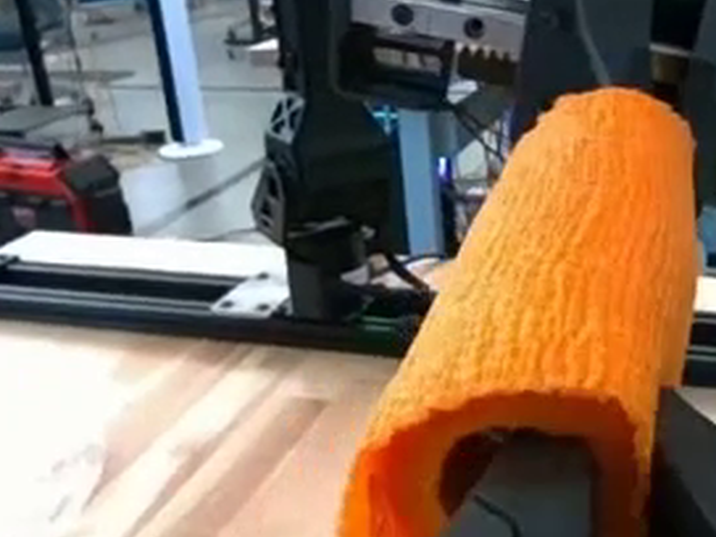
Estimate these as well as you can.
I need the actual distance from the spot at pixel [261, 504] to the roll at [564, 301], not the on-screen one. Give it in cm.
approximately 41.8 centimeters

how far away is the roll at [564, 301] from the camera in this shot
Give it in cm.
approximately 9.5 centimeters

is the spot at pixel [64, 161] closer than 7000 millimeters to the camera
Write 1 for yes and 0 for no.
1

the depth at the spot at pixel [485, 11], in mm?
approximately 227 millimeters

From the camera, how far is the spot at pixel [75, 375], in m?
approximately 0.660 meters

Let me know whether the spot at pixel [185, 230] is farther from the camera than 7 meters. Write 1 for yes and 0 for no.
0

